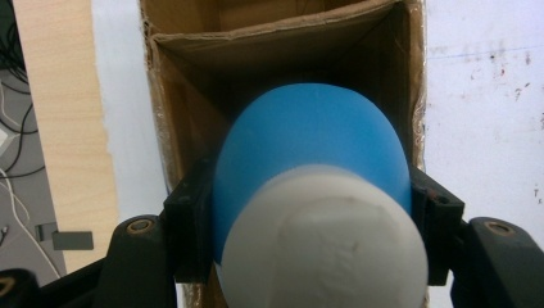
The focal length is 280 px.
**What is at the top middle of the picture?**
an open cardboard box

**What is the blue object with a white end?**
It looks like a bottle.

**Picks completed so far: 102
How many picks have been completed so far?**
So far, 102 picks have been completed.

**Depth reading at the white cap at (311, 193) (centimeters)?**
Roughly 5.8 centimetres from the viewpoint.

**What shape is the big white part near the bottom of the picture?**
It is rounded.

